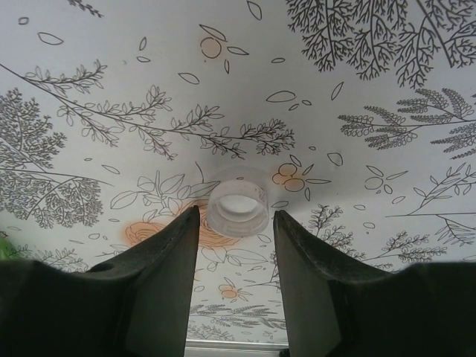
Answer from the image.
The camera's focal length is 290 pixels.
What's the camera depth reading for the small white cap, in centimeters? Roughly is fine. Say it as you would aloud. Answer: Fifteen centimetres
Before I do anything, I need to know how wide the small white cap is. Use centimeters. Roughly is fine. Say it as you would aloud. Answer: Three centimetres
